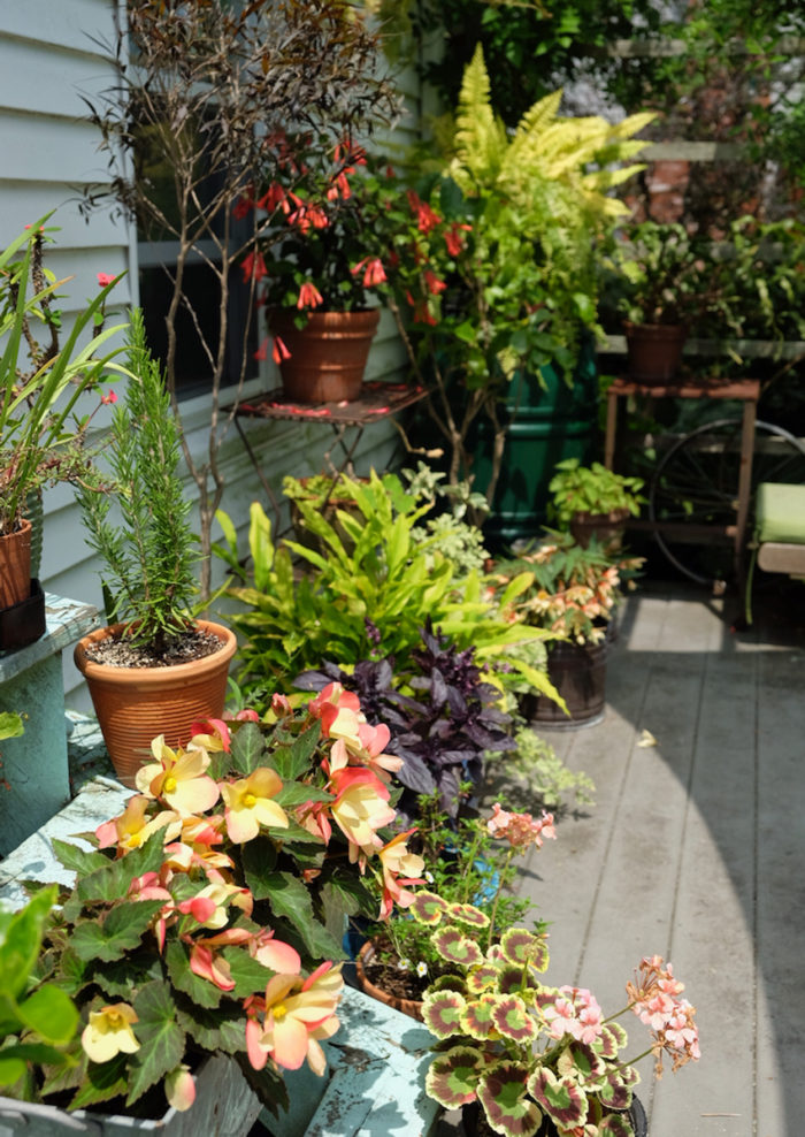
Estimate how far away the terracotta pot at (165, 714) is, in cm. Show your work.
Opposite edges: (124, 625), (124, 784)
Physical size ~ 28.8 cm
Size in the image = 784 - 625 = 159 px
Focal length ~ 1210 px
Distance = focal length * physical size / size in the image = 1210 * 28.8 / 159 = 219.2 cm
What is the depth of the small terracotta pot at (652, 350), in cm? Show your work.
Opposite edges: (656, 324), (656, 385)
Physical size ~ 26.6 cm
Size in the image = 385 - 324 = 61 px
Distance = focal length * physical size / size in the image = 1210 * 26.6 / 61 = 527.6 cm
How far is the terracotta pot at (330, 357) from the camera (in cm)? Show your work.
Opposite edges: (268, 321), (379, 321)
Physical size ~ 34.7 cm
Size in the image = 379 - 268 = 111 px
Distance = focal length * physical size / size in the image = 1210 * 34.7 / 111 = 378.3 cm
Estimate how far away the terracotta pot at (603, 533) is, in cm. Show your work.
Opposite edges: (569, 530), (624, 530)
Physical size ~ 21.8 cm
Size in the image = 624 - 569 = 55 px
Distance = focal length * physical size / size in the image = 1210 * 21.8 / 55 = 479.6 cm
